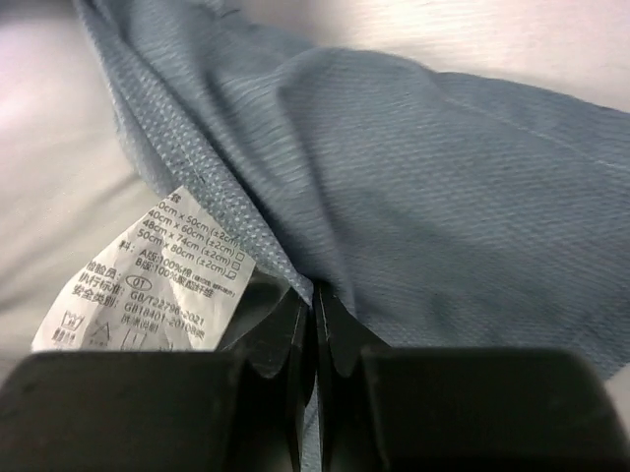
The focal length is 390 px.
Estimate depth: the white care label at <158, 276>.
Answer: about 5.0 inches
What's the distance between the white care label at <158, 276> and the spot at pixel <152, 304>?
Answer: about 0.4 inches
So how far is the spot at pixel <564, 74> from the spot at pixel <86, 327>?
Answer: about 7.8 inches
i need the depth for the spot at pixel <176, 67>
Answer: about 5.4 inches
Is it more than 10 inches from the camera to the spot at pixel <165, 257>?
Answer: no
